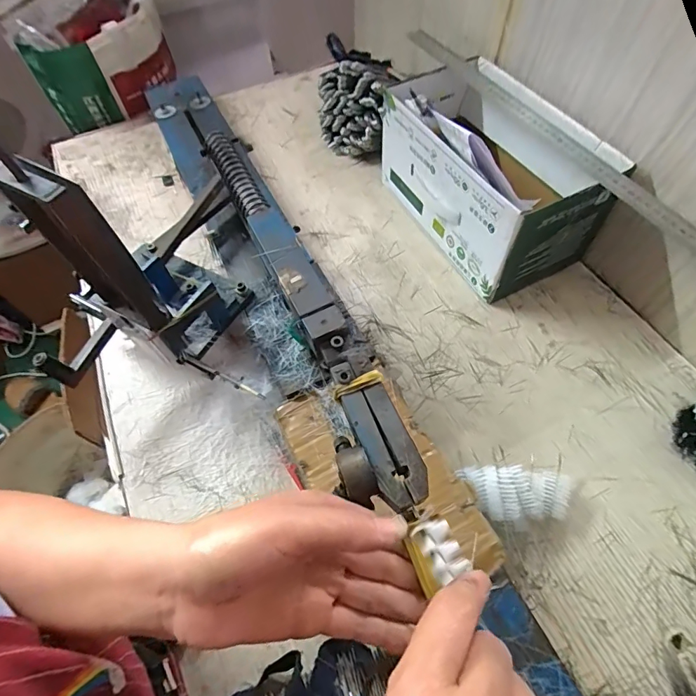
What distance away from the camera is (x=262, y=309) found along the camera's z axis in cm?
46.7

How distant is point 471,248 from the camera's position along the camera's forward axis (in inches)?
19.79

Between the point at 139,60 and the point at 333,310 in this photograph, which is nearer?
the point at 333,310

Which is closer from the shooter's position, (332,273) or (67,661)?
(67,661)

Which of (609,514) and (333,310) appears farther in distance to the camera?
(609,514)

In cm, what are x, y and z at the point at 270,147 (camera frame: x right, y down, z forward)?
(-13.2, -34.2, 71.9)

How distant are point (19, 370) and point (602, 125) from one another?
161.1cm

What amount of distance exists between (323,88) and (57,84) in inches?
20.90

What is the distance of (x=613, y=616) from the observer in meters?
0.351

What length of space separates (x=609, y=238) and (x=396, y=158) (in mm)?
287

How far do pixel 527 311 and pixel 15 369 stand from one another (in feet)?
4.913

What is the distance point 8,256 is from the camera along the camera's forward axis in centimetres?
115.2

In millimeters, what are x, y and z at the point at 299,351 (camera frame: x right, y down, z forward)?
(-51, 3, 436)

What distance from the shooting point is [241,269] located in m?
0.514

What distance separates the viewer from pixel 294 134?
0.726 metres

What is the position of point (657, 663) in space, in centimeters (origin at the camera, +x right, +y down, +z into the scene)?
(24.5, 25.0, 33.3)

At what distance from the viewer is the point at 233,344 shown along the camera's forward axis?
50.9 centimetres

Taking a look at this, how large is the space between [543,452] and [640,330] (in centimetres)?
19.9

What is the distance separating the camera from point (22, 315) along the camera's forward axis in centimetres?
132.1

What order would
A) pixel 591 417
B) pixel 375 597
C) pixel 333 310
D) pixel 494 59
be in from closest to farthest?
pixel 375 597, pixel 333 310, pixel 591 417, pixel 494 59

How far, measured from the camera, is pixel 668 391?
449 mm

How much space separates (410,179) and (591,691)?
55.7cm

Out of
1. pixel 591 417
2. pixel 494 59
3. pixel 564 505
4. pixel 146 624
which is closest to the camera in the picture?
pixel 146 624
